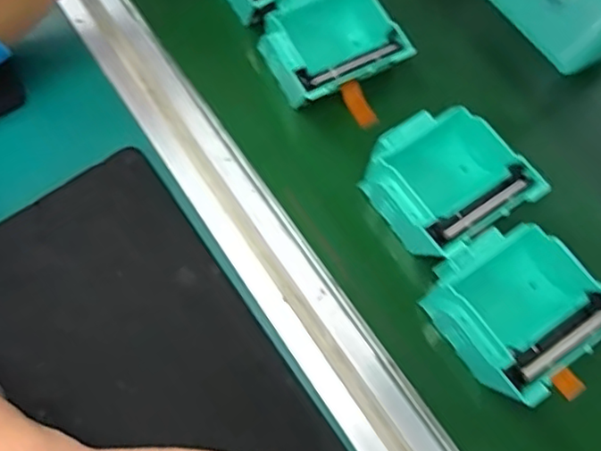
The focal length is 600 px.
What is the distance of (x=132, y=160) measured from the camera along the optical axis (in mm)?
361

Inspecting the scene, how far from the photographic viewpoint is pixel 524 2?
381mm

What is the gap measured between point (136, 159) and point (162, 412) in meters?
0.147

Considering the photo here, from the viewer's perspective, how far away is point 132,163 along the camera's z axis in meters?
0.361

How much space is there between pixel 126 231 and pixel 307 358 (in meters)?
0.126

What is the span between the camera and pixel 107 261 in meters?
0.341

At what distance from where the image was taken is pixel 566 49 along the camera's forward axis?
0.378 meters

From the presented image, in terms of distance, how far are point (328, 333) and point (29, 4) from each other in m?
0.260

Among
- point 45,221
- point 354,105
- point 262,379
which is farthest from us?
point 354,105

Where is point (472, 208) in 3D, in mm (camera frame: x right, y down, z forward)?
(94, -9, 331)

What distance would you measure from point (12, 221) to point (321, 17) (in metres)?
0.226

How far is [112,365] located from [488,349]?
19.5 cm

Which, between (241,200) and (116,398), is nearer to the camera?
(116,398)

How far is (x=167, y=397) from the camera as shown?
1.039ft

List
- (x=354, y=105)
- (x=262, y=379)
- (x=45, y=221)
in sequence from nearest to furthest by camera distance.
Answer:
(x=262, y=379), (x=45, y=221), (x=354, y=105)

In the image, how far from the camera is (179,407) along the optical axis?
0.314m

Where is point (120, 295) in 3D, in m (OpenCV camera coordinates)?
(-0.100, 0.039, 0.335)

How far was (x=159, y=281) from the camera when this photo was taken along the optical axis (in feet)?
1.097

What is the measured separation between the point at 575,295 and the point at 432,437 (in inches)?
4.19

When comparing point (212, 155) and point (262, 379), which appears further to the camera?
point (212, 155)

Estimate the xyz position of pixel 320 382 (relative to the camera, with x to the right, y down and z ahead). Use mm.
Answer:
(10, 83, 318)

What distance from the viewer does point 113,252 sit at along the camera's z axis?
343 mm

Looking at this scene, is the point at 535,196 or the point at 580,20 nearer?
the point at 535,196
